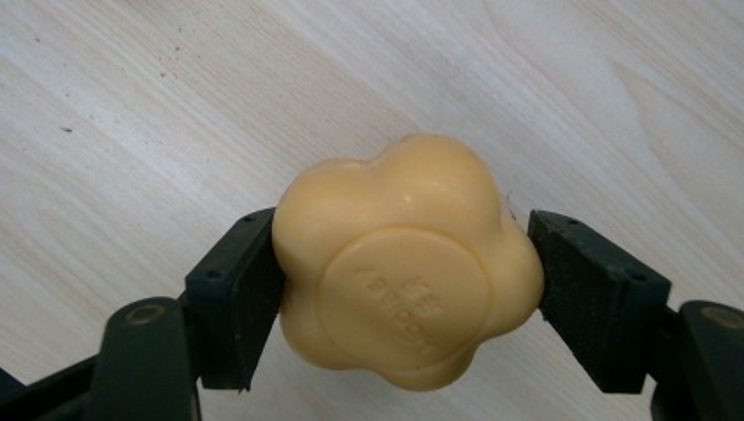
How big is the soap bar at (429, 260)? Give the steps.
Physical size ≈ 5.6 cm
Opposite edges: (283, 302), (523, 234)
Size in pixels = sqrt((523 - 283)^2 + (302 - 234)^2) = 249 px
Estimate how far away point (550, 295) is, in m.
0.087
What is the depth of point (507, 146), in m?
0.153
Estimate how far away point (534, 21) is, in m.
0.149
